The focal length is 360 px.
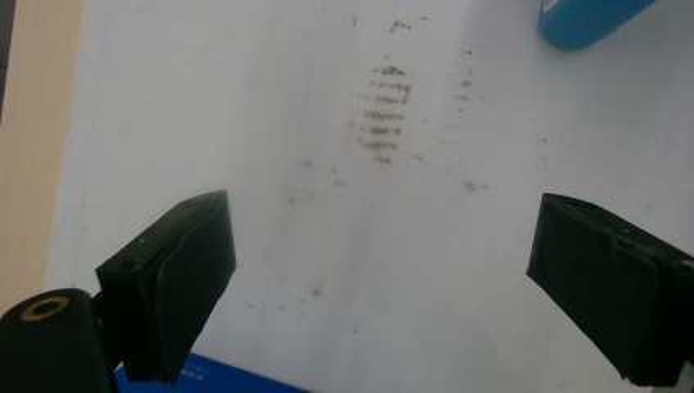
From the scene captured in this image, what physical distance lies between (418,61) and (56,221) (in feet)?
1.104

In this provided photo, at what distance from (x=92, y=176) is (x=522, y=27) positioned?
363mm

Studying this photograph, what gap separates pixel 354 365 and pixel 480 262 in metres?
0.128

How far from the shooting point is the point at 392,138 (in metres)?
0.266

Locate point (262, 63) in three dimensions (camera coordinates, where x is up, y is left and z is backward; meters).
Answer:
(0.104, 0.065, -0.276)

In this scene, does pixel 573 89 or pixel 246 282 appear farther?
pixel 246 282

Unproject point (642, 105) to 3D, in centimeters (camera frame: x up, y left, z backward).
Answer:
(6.2, -20.4, -24.2)

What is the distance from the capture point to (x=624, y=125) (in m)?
0.244

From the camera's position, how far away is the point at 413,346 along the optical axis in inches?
10.75

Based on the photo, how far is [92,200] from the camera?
0.305 m

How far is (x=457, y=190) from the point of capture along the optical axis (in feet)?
0.859

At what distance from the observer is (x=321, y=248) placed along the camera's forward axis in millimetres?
279

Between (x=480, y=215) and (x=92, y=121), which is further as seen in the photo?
(x=92, y=121)

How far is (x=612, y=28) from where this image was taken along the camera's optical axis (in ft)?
0.678

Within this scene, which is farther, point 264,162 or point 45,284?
point 45,284

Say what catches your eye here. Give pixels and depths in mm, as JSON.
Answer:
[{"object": "smudges", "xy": [380, 115], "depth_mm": 266}, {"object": "bottle", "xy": [588, 22], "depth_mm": 207}]

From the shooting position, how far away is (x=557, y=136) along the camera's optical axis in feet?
0.821

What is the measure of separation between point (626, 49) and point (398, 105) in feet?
0.519
